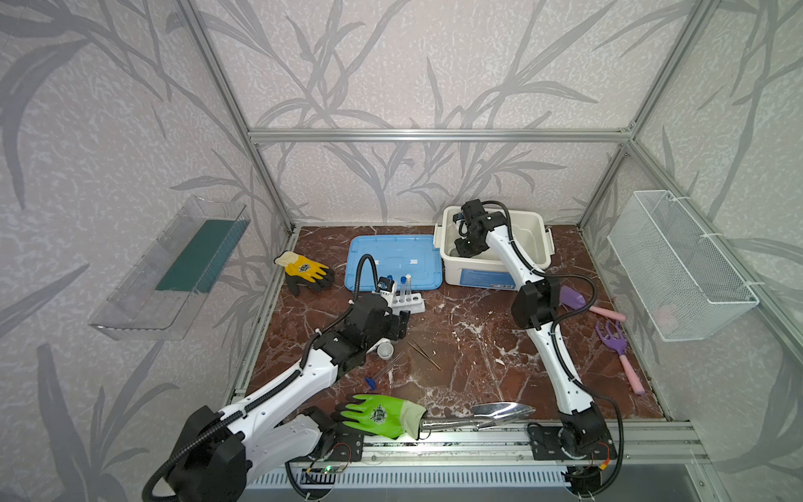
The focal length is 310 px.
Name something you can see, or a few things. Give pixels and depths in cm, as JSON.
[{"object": "thin metal tweezers", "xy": [421, 350], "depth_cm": 90.3}, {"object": "purple pink plastic scoop", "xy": [575, 300], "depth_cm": 101.9}, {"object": "yellow black work glove", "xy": [300, 272], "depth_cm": 107.0}, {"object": "white plastic storage bin", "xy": [535, 240], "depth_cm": 104.0}, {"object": "white wire mesh basket", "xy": [684, 283], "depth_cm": 65.2}, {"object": "silver metal trowel", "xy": [483, 415], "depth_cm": 80.0}]
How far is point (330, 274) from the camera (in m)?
1.090
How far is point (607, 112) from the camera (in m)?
0.944
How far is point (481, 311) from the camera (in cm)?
100.4
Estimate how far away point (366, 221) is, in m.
1.285
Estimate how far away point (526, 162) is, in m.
1.083
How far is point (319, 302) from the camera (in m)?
1.027
